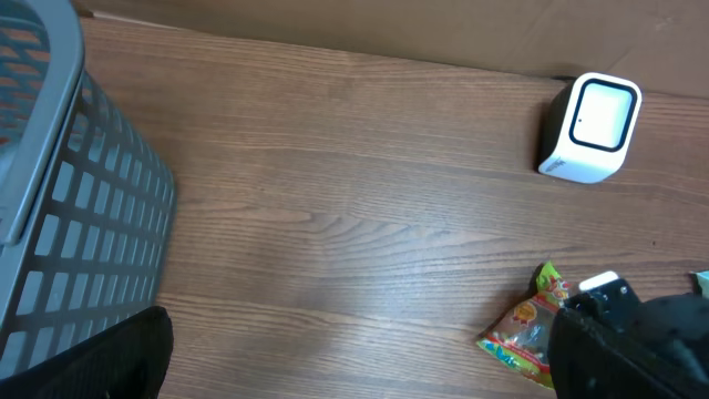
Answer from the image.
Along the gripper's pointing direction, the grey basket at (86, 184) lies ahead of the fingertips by 0.180 meters.
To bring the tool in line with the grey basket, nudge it left.
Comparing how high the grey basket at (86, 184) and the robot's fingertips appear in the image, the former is higher.
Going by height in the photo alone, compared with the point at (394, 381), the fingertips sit higher.
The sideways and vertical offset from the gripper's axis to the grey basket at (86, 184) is 0.207 meters left and 0.037 meters down.
